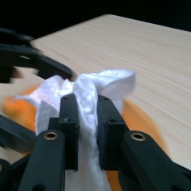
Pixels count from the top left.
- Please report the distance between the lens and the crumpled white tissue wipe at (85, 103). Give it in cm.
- The crumpled white tissue wipe at (85, 103) sits about 9.4 cm away.
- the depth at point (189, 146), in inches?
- I'd say 9.1 in.
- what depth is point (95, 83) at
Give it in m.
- It's 0.098 m away.
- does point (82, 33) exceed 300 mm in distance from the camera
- Yes.
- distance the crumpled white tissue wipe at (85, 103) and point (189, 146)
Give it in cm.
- 18.9 cm
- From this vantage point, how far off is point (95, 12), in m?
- The depth is 0.835 m.
